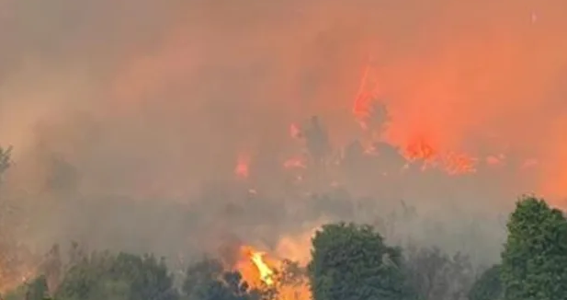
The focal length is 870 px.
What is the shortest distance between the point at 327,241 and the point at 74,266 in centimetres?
3158

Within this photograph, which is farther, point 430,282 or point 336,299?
point 430,282

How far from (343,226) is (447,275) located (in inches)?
860

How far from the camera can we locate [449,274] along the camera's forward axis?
6963 cm

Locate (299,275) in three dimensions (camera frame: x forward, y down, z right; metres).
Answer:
(77.94, 11.25, 1.42)

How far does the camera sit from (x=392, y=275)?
153ft

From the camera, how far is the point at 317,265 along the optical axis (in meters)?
48.5

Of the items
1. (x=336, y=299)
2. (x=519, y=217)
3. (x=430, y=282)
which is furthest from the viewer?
(x=430, y=282)

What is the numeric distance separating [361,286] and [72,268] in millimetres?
33712

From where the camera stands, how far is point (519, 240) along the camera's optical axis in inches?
1430

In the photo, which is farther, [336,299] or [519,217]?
[336,299]

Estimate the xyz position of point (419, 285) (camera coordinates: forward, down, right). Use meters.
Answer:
(63.24, 9.98, 9.99)

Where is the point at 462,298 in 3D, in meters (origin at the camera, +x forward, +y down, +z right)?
(60.42, 10.49, 12.63)

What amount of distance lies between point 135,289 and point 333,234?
19128 millimetres

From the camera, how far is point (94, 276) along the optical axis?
6364 cm

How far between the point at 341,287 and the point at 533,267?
1357cm

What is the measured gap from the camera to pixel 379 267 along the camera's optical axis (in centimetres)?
4665

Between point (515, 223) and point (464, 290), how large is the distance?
2885cm

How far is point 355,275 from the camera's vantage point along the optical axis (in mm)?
46261

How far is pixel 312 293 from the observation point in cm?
4870

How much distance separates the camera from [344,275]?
1833 inches

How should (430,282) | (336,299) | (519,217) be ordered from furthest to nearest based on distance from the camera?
(430,282) > (336,299) > (519,217)
